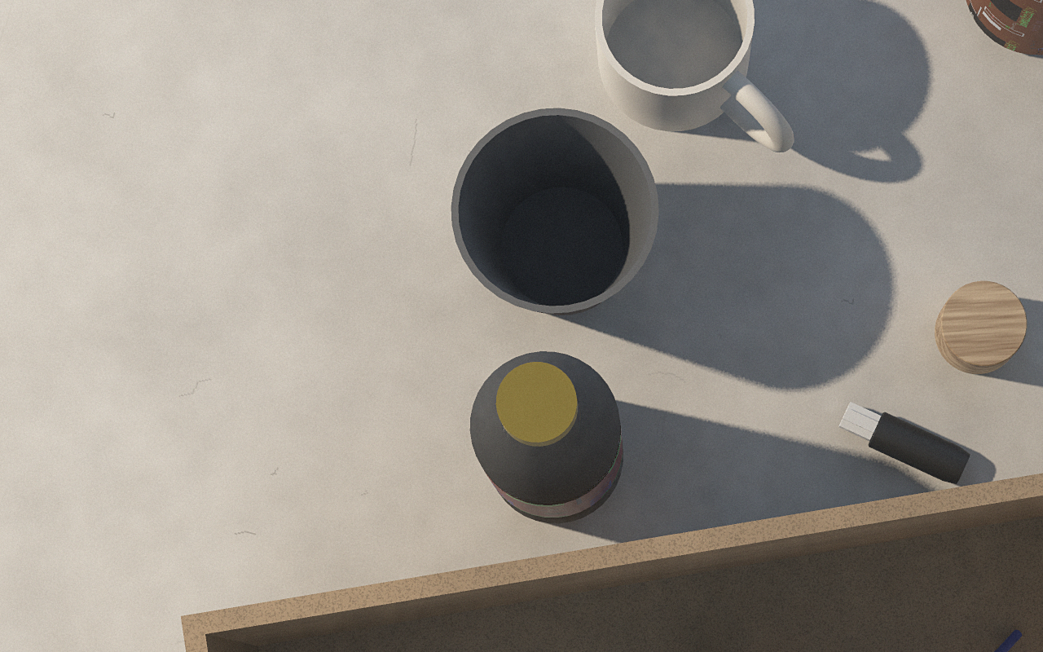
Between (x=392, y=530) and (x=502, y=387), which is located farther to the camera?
(x=392, y=530)

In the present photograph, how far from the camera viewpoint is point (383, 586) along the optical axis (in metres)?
1.245

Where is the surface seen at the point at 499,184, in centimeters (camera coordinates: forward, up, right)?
(138.5, 6.1, -0.9)

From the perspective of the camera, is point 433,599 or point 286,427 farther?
point 286,427

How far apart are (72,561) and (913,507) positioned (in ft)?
1.297

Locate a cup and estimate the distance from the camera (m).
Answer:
(555, 210), 1.429 m

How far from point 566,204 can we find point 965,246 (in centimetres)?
17.8

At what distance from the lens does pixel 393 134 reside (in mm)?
1440

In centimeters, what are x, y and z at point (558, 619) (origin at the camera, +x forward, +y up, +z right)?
(140.7, -12.8, 1.6)

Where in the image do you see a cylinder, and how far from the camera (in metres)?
[980, 327], 1.385 metres

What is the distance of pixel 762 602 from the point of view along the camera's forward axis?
1.404 metres

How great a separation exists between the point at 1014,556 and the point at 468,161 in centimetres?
29.9

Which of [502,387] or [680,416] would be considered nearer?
[502,387]

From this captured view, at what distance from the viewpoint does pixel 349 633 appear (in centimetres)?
141.0

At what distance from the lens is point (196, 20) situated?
1.450 metres

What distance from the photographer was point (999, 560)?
1402 mm

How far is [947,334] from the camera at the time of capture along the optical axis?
138.6 cm

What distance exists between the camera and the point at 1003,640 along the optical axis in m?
1.398

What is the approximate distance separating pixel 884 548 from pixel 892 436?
49 millimetres
